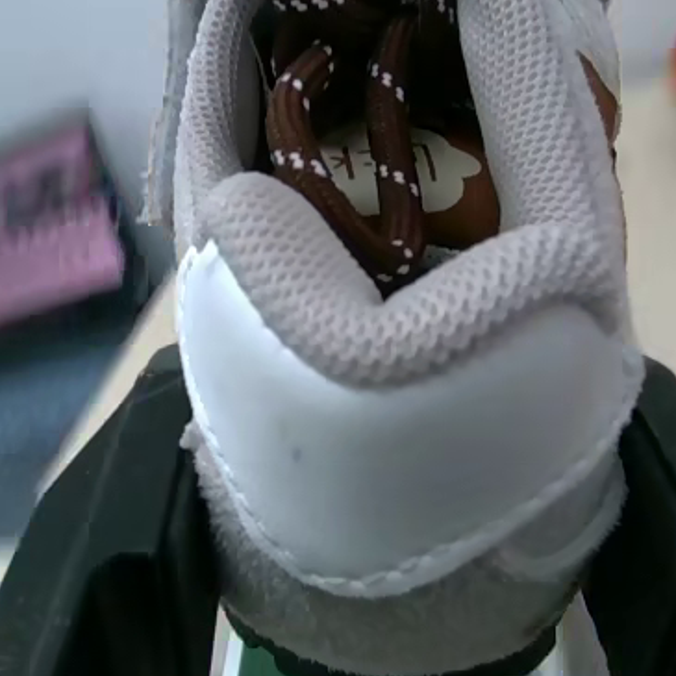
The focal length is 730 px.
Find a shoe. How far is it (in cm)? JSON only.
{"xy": [382, 171], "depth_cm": 6.8}
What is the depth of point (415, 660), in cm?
6.6
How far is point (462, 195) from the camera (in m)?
0.069
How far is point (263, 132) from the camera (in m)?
0.071
